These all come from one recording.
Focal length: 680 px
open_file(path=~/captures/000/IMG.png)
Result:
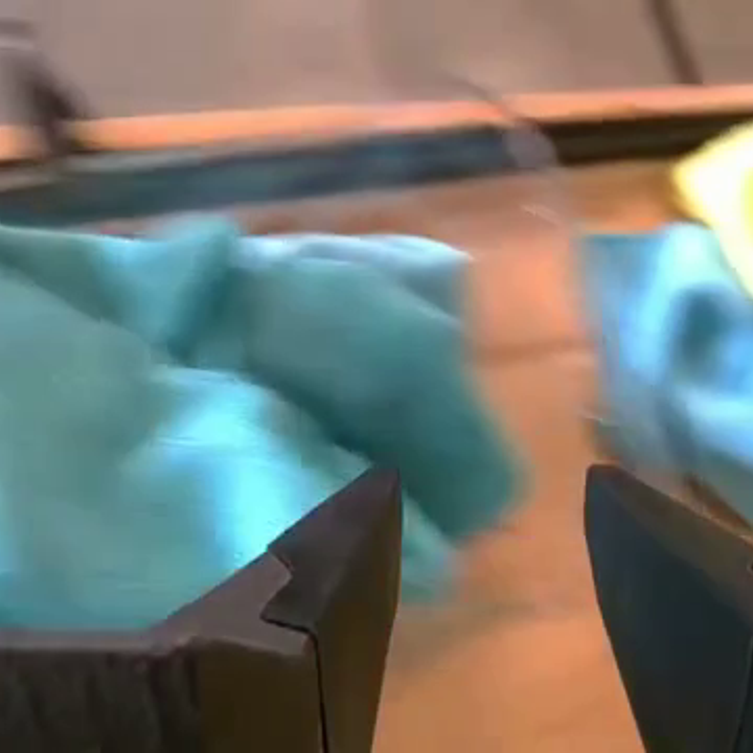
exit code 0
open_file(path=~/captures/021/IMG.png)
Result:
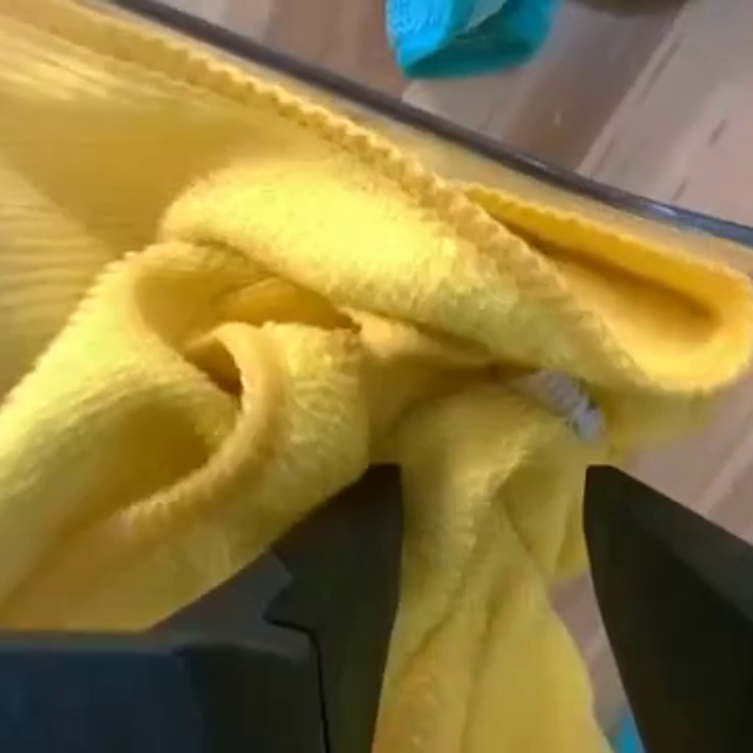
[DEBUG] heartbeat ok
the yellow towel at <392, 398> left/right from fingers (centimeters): left by 2
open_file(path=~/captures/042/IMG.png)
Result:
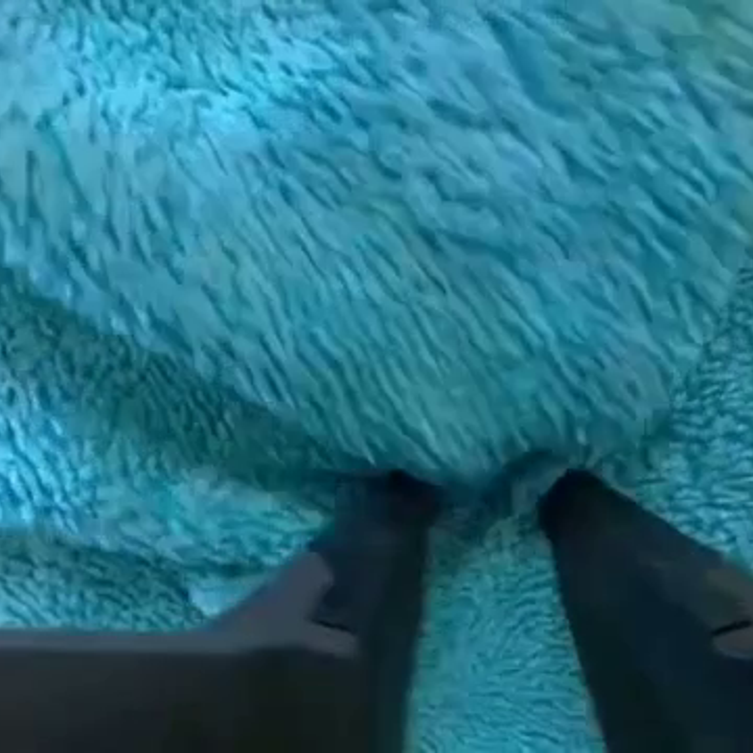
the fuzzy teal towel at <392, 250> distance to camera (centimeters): 10
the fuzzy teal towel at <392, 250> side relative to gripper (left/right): left
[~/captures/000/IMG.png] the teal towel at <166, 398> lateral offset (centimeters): left by 9
